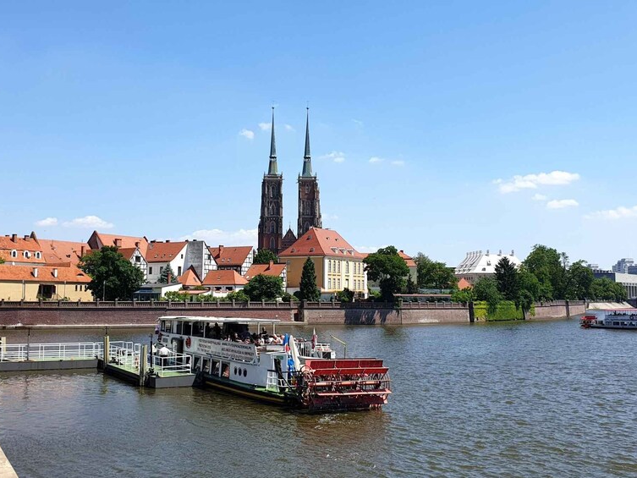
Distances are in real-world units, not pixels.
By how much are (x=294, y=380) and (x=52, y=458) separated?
1287 cm

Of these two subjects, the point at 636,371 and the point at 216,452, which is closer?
the point at 216,452

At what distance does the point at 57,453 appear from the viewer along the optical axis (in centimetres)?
2481

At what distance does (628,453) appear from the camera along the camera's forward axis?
2780 centimetres

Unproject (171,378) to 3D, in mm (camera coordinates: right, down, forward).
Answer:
(-8607, 8166, 39196)

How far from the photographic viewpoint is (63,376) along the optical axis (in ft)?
140

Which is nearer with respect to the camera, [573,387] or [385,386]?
[385,386]

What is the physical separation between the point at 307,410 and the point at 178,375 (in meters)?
10.2

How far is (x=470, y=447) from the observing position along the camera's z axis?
2799 centimetres

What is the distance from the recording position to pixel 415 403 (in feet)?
121

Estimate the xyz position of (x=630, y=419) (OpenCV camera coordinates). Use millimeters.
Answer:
(15618, 9038, 34499)

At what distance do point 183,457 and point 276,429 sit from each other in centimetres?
569

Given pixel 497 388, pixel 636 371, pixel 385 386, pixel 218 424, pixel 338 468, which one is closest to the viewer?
pixel 338 468

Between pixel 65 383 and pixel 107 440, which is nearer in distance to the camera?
pixel 107 440

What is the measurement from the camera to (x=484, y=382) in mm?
45391

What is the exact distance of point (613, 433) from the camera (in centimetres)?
3113

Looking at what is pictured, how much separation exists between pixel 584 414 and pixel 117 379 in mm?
27274

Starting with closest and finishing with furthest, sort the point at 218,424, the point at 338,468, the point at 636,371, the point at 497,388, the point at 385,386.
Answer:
the point at 338,468
the point at 218,424
the point at 385,386
the point at 497,388
the point at 636,371

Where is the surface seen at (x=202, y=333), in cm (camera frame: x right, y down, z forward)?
(-723, 592, 4188)

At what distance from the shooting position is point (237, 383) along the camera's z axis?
122ft

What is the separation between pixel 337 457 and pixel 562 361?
129 feet

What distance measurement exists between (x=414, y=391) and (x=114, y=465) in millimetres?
21738

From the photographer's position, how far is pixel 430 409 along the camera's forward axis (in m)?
35.6
